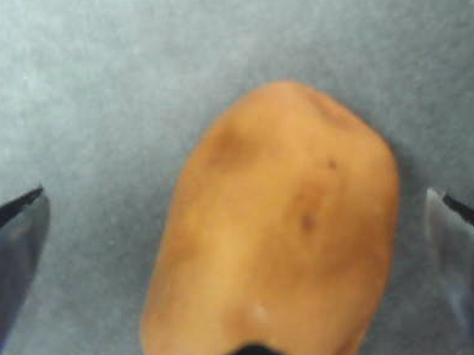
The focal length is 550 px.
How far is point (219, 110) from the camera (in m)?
0.19
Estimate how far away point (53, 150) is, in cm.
19.7
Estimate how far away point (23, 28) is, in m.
0.21
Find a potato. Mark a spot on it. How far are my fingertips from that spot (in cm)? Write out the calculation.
Where the fingertips would meet: pixel (247, 203), depth ≈ 13.4 cm
Potato: pixel (275, 256), depth ≈ 12.2 cm
Ahead = object depth - fingertip depth = 12.2 - 13.4 = -1.2 cm
Right of the fingertips ≈ 0.6 cm
Down from the fingertips ≈ 1.0 cm
Total distance = √(ahead² + right² + down²) = √((-1.2)² + 0.6² + 1.0²) = 1.7 cm
